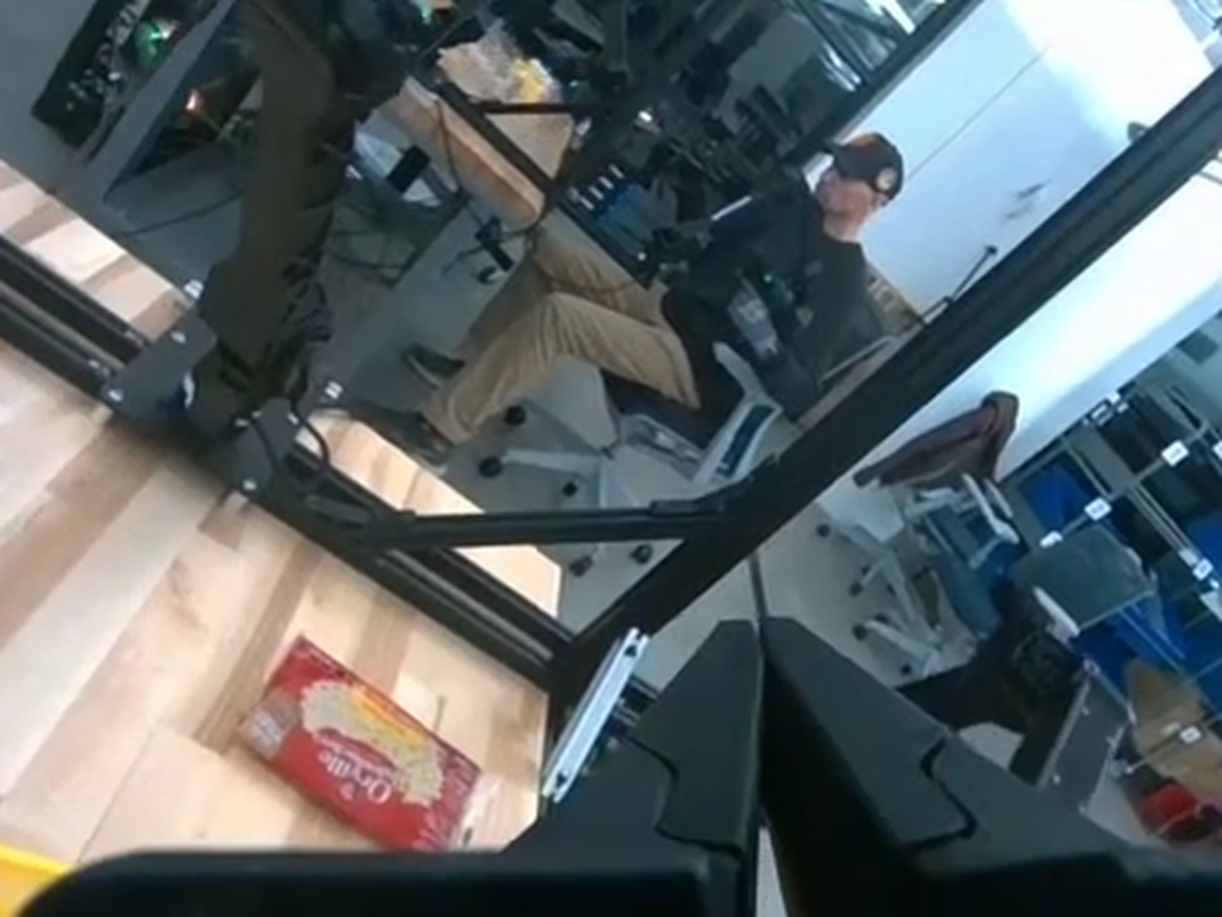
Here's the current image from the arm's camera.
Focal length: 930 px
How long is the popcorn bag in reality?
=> 16.2 cm
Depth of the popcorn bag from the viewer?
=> 60.1 cm
